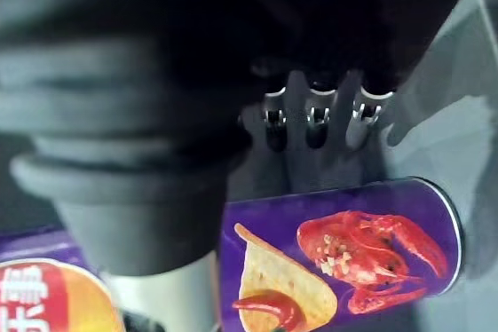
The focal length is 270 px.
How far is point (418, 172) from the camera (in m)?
0.155
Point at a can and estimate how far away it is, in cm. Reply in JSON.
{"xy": [312, 262], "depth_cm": 10.5}
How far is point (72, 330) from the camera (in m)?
0.077
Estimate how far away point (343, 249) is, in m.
0.109
